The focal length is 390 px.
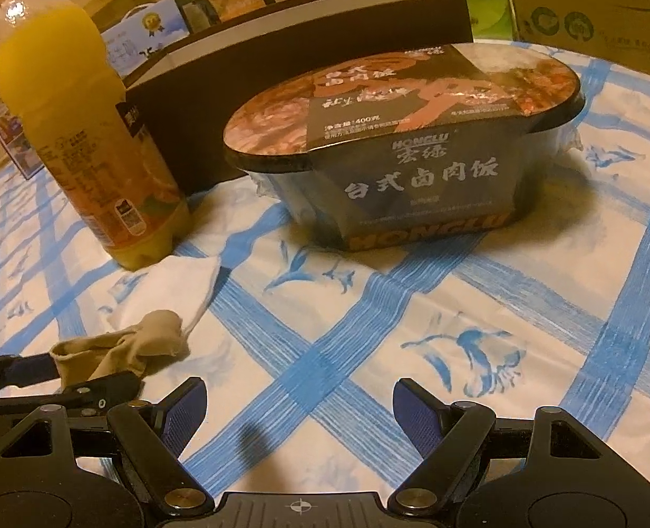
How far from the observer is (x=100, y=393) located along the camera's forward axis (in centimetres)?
17.9

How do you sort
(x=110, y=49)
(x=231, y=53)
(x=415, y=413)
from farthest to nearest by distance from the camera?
(x=110, y=49)
(x=231, y=53)
(x=415, y=413)

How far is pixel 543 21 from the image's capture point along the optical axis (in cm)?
39.0

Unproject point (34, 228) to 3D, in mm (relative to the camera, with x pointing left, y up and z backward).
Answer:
(427, 60, -468)

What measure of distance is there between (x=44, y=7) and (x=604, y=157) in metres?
0.423

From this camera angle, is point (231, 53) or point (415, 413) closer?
point (415, 413)

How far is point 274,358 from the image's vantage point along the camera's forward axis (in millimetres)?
204

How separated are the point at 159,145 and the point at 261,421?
257mm

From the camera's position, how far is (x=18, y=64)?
18.3cm

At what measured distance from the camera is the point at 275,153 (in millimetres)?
177

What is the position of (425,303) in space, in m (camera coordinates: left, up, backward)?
(-0.052, -0.020, -0.199)

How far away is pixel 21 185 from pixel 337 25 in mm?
839

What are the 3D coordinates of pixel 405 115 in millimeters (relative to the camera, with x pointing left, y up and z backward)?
(-37, 69, -170)

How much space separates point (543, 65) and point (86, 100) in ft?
0.967

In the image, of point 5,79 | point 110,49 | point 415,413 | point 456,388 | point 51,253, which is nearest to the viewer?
point 415,413

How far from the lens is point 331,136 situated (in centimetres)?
17.2

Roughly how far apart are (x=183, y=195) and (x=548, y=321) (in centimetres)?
29.3

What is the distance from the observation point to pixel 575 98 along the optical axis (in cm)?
15.8

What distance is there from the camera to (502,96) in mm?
166

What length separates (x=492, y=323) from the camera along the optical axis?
182 millimetres

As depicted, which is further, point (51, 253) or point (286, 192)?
point (51, 253)

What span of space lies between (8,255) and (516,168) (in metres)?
0.612
